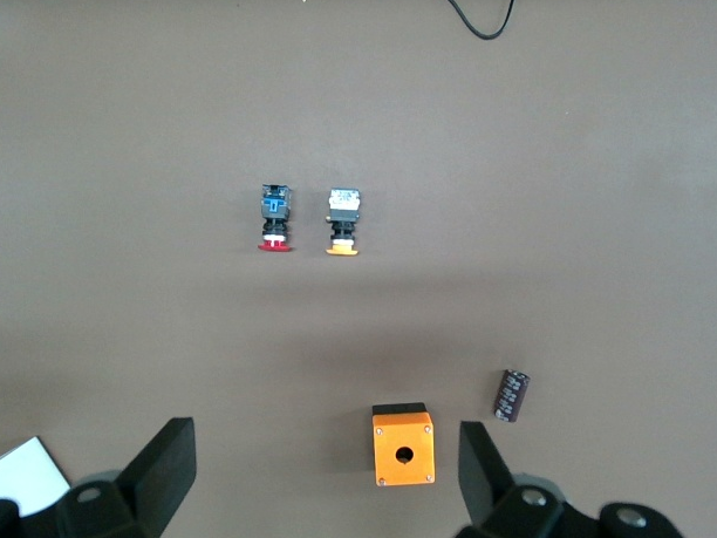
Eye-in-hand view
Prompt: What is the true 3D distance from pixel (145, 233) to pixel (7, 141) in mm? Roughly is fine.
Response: 201

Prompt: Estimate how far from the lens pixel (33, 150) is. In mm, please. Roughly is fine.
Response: 561

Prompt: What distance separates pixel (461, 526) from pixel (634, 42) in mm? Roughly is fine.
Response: 676

